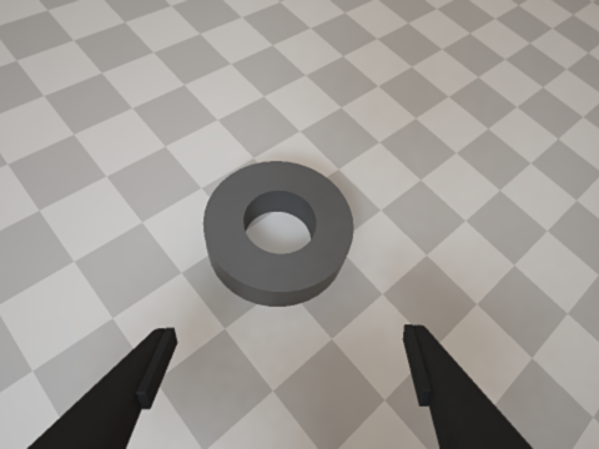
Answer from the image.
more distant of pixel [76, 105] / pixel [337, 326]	Pixel [76, 105].
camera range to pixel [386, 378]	18 cm.
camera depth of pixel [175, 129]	23 cm.
